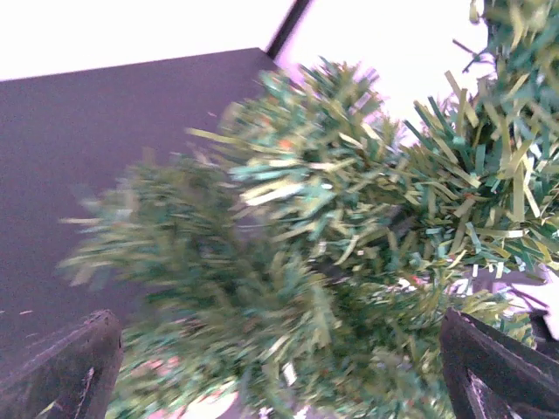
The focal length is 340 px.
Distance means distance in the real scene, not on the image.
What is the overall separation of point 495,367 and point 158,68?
0.649 metres

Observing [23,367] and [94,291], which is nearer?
[23,367]

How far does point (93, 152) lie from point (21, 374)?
440 millimetres

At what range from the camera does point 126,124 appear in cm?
49.2

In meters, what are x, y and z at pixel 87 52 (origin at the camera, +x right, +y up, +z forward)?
(-0.281, 0.231, 0.494)

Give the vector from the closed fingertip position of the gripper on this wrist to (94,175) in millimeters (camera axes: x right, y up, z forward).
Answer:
(-232, 78, 328)

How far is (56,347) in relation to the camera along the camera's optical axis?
0.231ft

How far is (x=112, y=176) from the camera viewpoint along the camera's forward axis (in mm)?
435

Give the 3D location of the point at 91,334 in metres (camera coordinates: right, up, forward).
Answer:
(-0.045, -0.029, 0.081)

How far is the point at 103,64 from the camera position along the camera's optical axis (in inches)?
20.87

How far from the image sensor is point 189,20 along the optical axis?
59.6 centimetres

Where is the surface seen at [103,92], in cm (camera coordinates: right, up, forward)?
(-26.1, 17.5, 50.1)

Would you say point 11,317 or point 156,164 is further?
point 156,164

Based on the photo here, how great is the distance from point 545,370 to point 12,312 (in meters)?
0.387

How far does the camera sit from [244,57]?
769 millimetres

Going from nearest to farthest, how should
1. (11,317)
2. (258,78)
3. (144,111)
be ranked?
1. (11,317)
2. (144,111)
3. (258,78)

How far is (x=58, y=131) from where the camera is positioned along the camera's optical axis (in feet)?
1.410

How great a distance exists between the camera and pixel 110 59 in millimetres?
534

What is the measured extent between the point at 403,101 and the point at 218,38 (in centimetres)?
43.2

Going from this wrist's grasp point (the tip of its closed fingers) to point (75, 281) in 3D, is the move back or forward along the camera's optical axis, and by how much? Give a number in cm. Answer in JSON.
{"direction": "forward", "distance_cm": 25.4}

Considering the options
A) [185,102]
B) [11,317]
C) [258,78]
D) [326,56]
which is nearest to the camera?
[11,317]

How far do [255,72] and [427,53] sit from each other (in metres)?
0.370

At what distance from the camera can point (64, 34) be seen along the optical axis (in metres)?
0.447

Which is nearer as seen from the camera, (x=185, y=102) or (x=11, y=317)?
(x=11, y=317)

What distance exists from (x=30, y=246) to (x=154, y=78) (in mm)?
351

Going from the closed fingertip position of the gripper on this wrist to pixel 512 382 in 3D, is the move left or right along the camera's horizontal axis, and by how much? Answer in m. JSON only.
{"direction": "right", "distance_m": 0.044}

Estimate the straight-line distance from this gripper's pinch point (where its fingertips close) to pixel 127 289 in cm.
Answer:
32.6
